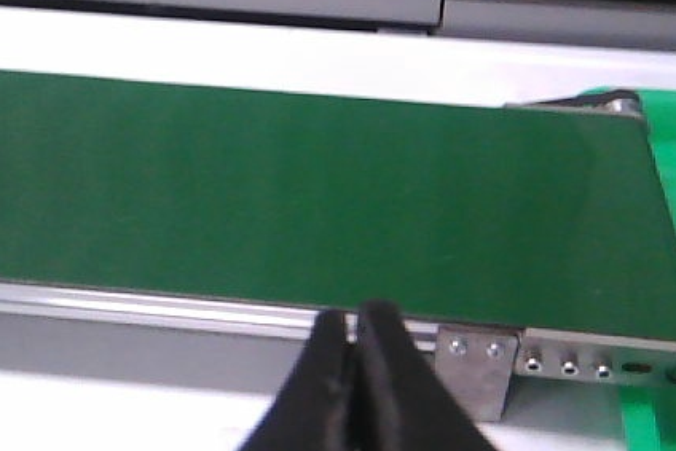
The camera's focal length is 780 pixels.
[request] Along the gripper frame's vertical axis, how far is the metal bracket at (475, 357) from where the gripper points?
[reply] Move the gripper 0.125 meters down.
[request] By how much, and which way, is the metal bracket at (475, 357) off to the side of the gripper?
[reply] 0.051 meters right, roughly.
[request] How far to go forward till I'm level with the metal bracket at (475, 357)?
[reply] 0.179 meters forward.
